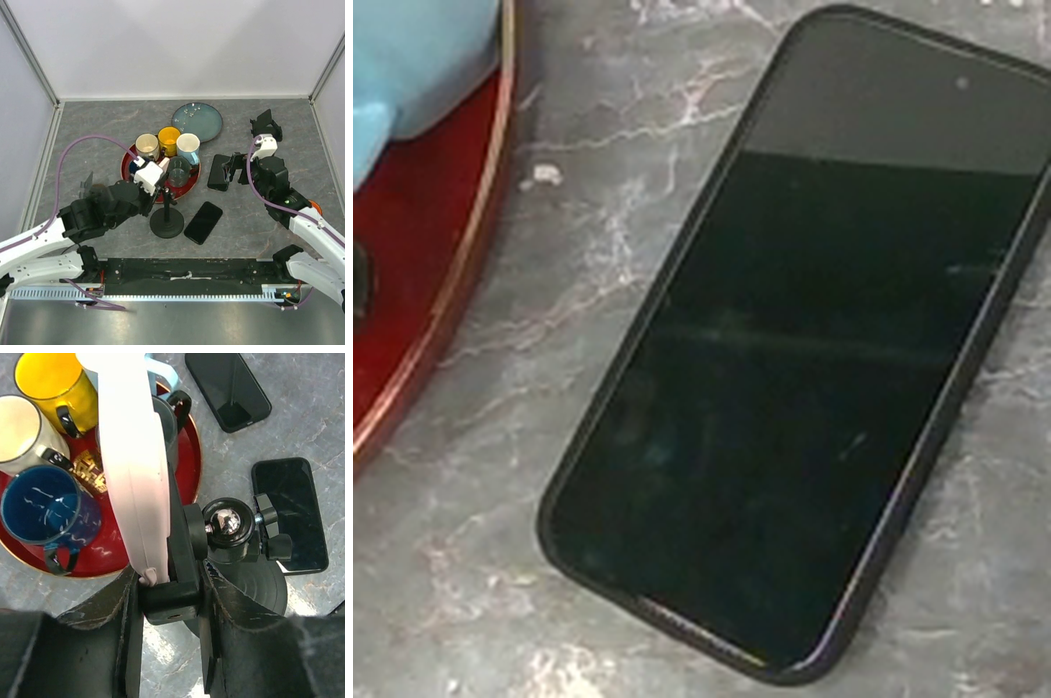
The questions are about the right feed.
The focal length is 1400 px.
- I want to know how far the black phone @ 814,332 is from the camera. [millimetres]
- Estimated at 312 mm.
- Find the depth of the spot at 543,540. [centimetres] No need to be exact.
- Depth: 31 cm.
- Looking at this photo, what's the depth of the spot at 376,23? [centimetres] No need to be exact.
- Estimated at 30 cm.
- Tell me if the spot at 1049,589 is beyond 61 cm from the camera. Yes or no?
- No.
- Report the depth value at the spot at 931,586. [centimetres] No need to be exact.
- Close to 30 cm.
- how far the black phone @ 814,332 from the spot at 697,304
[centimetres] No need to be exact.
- roughly 3 cm
